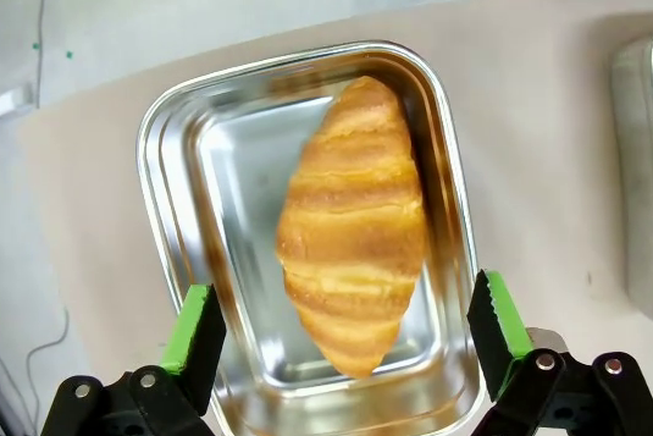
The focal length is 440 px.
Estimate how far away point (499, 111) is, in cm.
21.9
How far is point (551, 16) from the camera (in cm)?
21.1
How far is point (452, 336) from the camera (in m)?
0.22
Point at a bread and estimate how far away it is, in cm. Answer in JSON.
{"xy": [354, 228], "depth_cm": 18.2}
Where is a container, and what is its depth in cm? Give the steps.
Location: (164, 159)
Edges: (167, 286), (471, 225)
Size in pixels = √((471 − 167)² + (286 − 225)²) = 310 px
Physical size ≈ 13.0 cm
Distance from the camera = focal length × physical size ÷ size in pixels = 440 × 13.0 ÷ 310 = 18.5 cm
